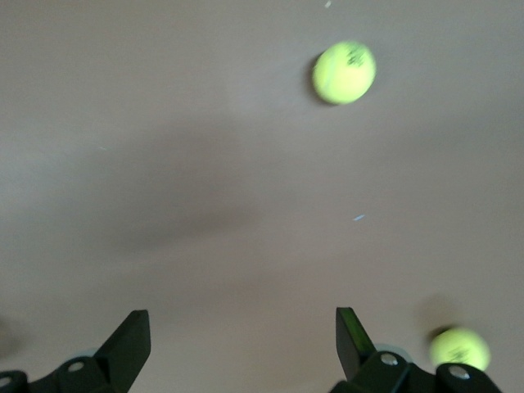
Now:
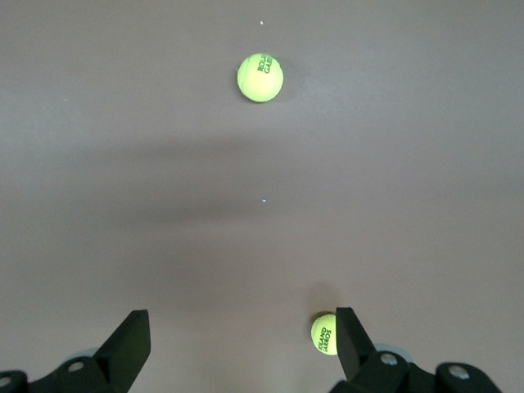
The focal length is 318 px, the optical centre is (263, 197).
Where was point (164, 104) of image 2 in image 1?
[225, 129]
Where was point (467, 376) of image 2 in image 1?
on the gripper
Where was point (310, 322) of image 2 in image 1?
[429, 340]
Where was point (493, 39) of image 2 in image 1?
out of view
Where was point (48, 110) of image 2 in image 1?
[85, 166]
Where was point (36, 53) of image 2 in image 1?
[58, 101]
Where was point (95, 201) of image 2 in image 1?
[161, 261]
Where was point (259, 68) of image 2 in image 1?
[349, 61]
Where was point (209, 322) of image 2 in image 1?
[315, 366]
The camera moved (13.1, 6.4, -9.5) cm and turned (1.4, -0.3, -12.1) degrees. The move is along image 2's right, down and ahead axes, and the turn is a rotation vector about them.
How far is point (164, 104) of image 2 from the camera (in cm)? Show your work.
Same point in image 1: (225, 129)
Lens distortion: small
Corrected for the turn = (225, 129) rotated by (-1.4, 0.3, 12.1) degrees = (241, 131)
Disparity in x = 241 - 164 = 77 px
Pixels from centre = 241 - 263 = -22 px
Depth = (focal length * move right - pixels from centre * move ahead) / disparity = (318 * 13.1 - (-22) * (-9.5)) / 77 = (4165.8 - 209) / 77 = 3956.8 / 77 = 51.4 cm
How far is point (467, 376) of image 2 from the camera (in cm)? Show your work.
Same point in image 1: it moves with the camera, so can't triangulate
Depth ≈ 9.2 cm
